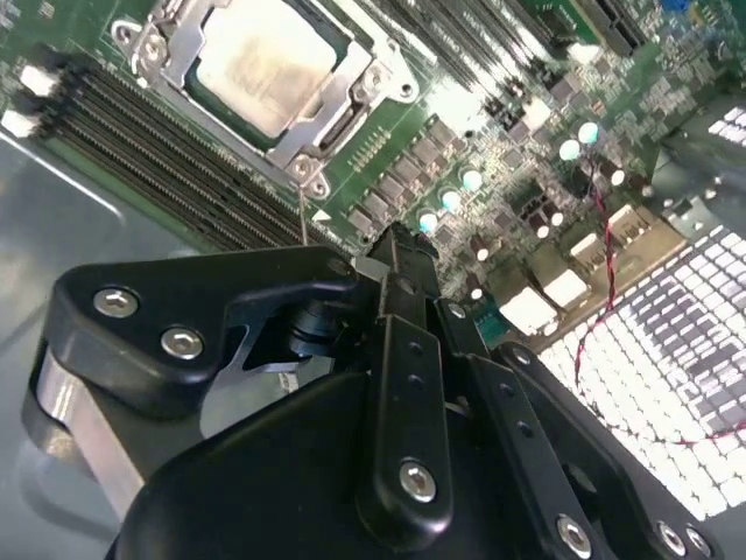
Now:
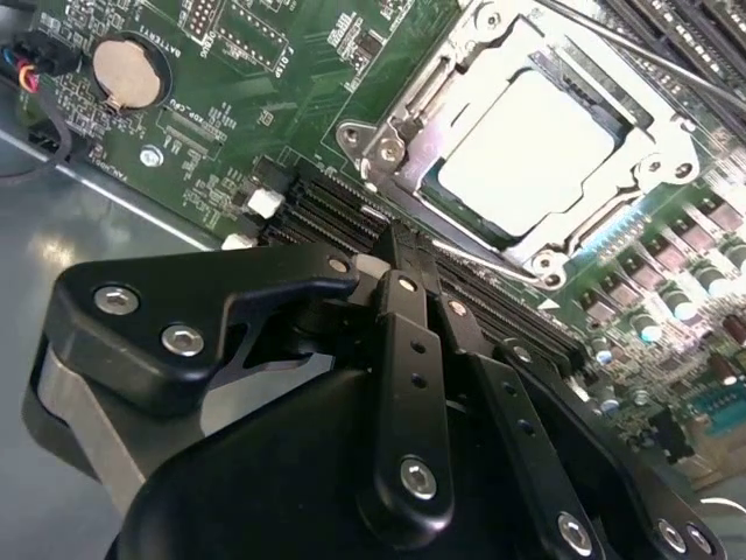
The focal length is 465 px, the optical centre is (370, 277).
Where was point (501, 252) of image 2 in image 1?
[265, 155]
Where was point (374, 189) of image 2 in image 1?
[147, 85]
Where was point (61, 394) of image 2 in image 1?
on the gripper
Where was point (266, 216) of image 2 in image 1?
[38, 93]
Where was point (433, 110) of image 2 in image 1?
[184, 11]
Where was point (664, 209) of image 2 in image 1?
[400, 127]
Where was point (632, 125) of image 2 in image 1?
[351, 39]
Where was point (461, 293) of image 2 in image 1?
[242, 200]
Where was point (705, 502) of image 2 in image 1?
hidden
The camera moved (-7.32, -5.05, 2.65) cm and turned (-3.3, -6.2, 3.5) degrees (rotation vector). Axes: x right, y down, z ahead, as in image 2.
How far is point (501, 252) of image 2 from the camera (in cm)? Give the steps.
In image 1: (265, 155)
Lens distortion: small
Without the rotation = (265, 155) rotated by (3.3, 6.2, -3.5) degrees = (308, 134)
Parallax in x = 308 - 501 = -193 px
Pixels from centre = 308 - 370 = -62 px
Depth = (focal length * move right - pixels from centre * move ahead) / parallax = (465 * (-7.32) - (-62) * 2.65) / (-193) = (-3403.8 - (-164.3)) / (-193) = -3239.5 / (-193) = 16.8 cm
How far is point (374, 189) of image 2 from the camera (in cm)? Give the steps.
In image 1: (147, 85)
Lens distortion: small
Without the rotation = (147, 85) rotated by (3.3, 6.2, -3.5) degrees = (190, 75)
Parallax in x = 190 - 374 = -184 px
Pixels from centre = 190 - 370 = -180 px
Depth = (focal length * move right - pixels from centre * move ahead) / parallax = (465 * (-7.32) - (-180) * 2.65) / (-184) = (-3403.8 - (-477)) / (-184) = -2926.8 / (-184) = 15.9 cm
